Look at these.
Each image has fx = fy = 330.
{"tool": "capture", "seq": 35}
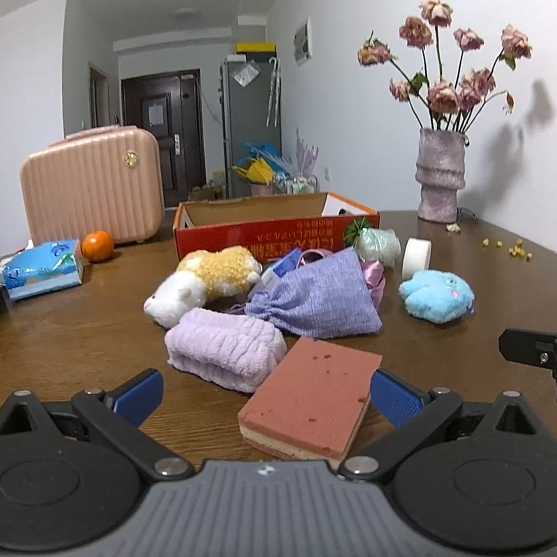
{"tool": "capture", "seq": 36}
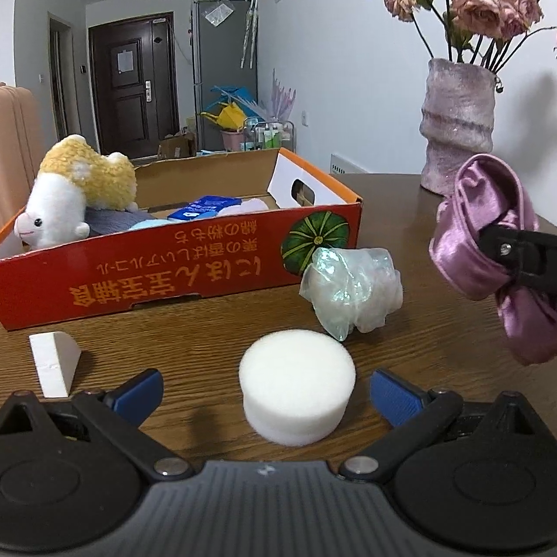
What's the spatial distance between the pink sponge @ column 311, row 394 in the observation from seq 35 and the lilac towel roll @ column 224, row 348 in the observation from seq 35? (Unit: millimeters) Roughly 71 mm.
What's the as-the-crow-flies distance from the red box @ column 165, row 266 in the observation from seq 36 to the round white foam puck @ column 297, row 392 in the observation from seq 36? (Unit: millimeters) Around 138 mm, point to point.
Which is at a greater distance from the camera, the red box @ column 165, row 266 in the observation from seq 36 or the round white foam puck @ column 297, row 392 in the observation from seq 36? The red box sits farther back.
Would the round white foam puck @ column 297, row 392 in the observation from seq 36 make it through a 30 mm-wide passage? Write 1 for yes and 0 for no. 0
